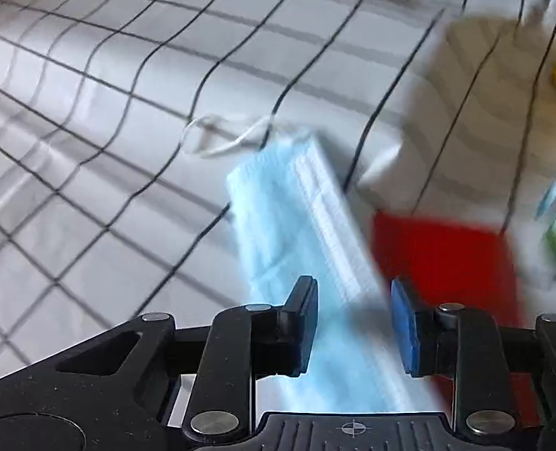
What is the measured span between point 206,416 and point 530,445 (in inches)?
1.87

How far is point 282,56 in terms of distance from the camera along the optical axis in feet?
0.809

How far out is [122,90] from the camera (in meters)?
0.268

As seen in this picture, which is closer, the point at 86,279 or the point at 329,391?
the point at 329,391

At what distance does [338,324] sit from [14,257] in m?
0.177

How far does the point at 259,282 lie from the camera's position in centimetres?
18.9

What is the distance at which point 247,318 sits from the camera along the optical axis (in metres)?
0.098

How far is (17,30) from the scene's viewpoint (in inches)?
12.52

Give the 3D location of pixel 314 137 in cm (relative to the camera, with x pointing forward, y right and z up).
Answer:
(21.8, 1.7, 4.2)

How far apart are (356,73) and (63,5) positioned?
259 millimetres

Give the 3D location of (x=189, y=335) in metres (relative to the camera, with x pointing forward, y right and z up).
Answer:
(0.097, -0.019, -0.024)

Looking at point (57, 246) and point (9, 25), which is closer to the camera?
point (57, 246)

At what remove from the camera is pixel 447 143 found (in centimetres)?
23.7

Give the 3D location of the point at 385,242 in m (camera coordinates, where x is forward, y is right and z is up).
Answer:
(0.197, 0.046, -0.007)

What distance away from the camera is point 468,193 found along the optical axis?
0.224m

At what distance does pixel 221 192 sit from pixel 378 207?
7.9 centimetres

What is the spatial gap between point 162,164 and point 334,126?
0.322 ft

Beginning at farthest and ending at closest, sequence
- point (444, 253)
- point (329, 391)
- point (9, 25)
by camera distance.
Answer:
1. point (9, 25)
2. point (444, 253)
3. point (329, 391)

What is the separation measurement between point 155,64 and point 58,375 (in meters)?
0.224

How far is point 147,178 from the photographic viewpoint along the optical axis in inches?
9.73

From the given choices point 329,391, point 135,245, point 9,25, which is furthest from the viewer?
point 9,25

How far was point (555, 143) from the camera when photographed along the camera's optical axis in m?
0.243
